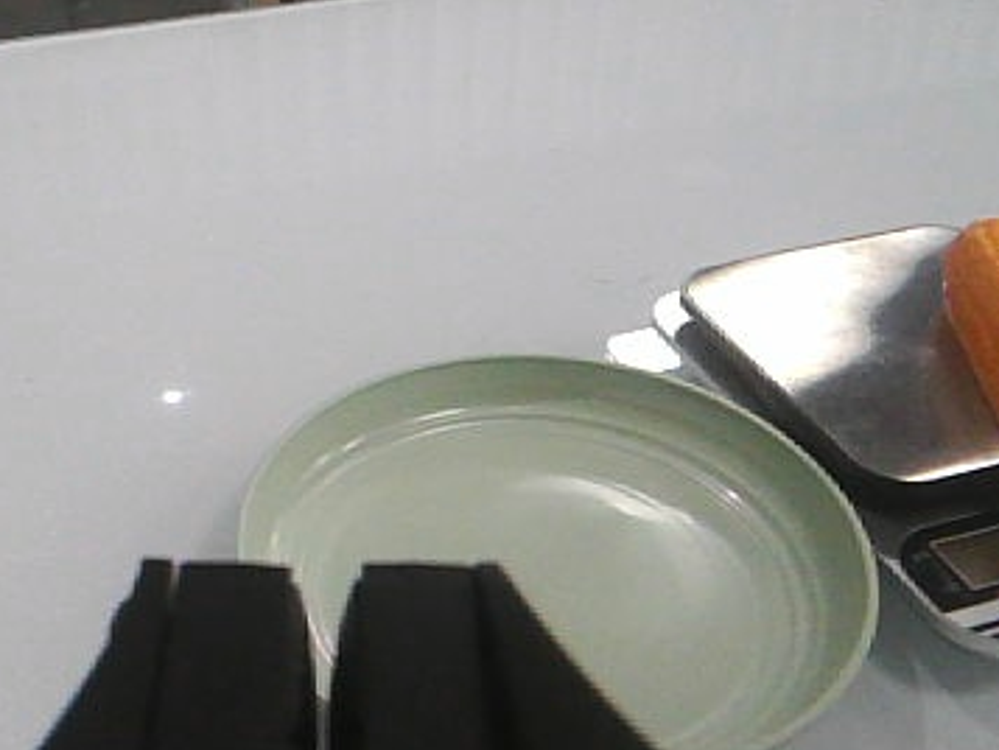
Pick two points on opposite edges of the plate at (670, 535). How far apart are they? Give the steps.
Real size ≈ 19.7 cm
Edges: (255, 479), (875, 620)
Size in the image = √((875 − 255)² + (620 − 479)²) = 636 px
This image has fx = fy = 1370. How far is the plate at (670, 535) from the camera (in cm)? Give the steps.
Distance = focal length × real size / size in the image = 1370 × 19.7 / 636 = 42.4 cm
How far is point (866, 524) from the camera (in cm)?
44.7
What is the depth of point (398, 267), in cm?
63.8
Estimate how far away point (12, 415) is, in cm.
54.9
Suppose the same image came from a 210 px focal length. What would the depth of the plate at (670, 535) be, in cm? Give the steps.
Distance = focal length × real size / size in the image = 210 × 19.7 / 636 = 6.5 cm
